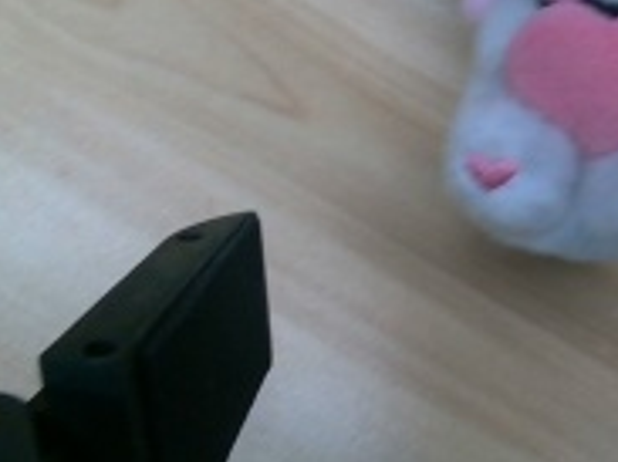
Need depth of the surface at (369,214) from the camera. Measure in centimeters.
17 centimeters
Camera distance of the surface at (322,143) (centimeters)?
17 centimeters
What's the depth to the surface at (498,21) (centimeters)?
12 centimeters
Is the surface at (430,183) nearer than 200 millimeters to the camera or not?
yep
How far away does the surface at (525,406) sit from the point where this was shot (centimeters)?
16 centimeters
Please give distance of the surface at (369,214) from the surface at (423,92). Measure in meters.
0.03 meters
